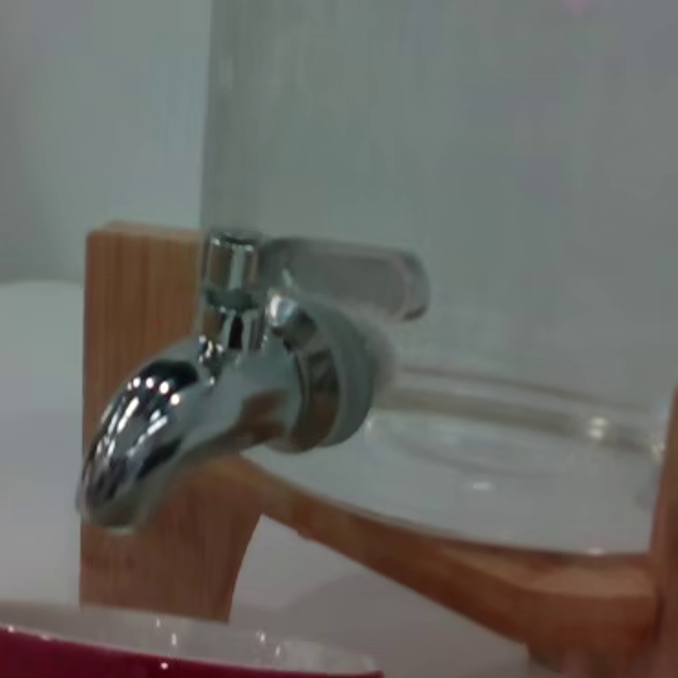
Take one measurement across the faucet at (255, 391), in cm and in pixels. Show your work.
Real size ≈ 4.2 cm
Edge pixels: (173, 344), (339, 441)
Size in the image = √((339 − 173)² + (441 − 344)²) = 192 px
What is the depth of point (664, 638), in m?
0.214
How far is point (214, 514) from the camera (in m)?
0.313
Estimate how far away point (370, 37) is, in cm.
21.7
